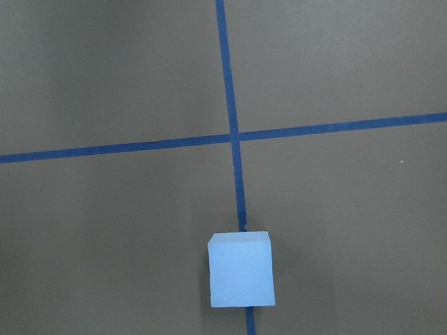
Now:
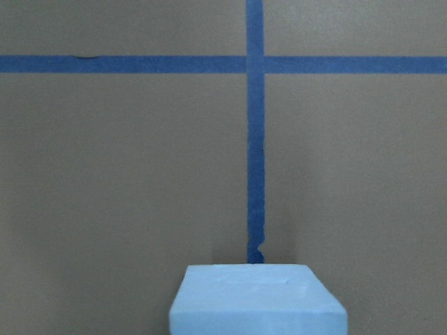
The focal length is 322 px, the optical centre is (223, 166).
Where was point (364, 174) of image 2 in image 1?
[292, 186]
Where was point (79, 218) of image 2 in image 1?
[158, 218]
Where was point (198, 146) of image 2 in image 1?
[210, 179]
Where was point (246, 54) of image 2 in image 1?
[229, 132]
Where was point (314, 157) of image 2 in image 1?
[267, 180]
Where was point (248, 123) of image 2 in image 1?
[233, 166]
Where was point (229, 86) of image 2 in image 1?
[223, 149]
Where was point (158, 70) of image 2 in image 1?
[188, 145]
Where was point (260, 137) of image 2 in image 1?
[240, 173]
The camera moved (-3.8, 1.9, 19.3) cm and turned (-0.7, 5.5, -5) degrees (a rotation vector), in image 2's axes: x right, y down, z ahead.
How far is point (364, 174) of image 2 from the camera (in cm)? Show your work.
Same point in image 1: (292, 186)
Lens distortion: small
Corrected for the turn = (292, 186) rotated by (0.7, -5.5, 5) degrees = (258, 186)
Disparity in x = 258 - 364 = -106 px
Pixels from centre = 258 - 223 = 35 px
Depth = (focal length × move right - pixels from centre × move ahead) / disparity = (322 × (-3.8) - 35 × 19.3) / (-106) = (-1223.6 - 675.5) / (-106) = -1899.1 / (-106) = 17.9 cm
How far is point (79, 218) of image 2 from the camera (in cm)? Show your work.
Same point in image 1: (158, 218)
Lens distortion: small
Corrected for the turn = (158, 218) rotated by (0.7, -5.5, 5) degrees = (121, 208)
Disparity in x = 121 - 79 = 42 px
Pixels from centre = 121 - 223 = -102 px
Depth = (focal length × move right - pixels from centre × move ahead) / disparity = (322 × (-3.8) - (-102) × 19.3) / 42 = (-1223.6 - (-1968.6)) / 42 = 745 / 42 = 17.7 cm
